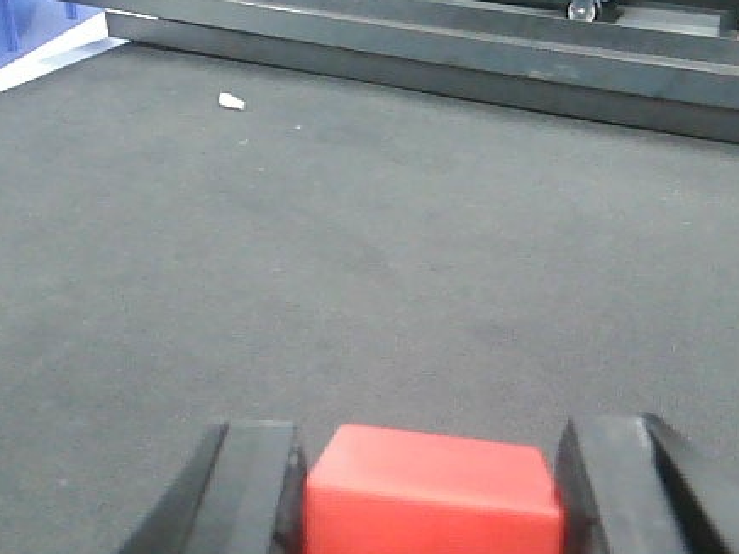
**Estimate the distance from the camera to the tiny white scrap at [231, 100]. Answer in a sentence.**
The camera is 99.9 cm from the tiny white scrap at [231, 100].

**How far off is the tiny white scrap at [231, 100] from the wide dark-grey woven mat at [388, 241]? Answer in a sentence.**
I'd say 36.8 cm.

**The wide dark-grey woven mat at [388, 241] closer than the spot at [383, 509]? Write 1 for yes and 0 for no.**
0

**Say the depth of the spot at [538, 80]. Answer in a sentence.**
Its depth is about 97.4 cm.

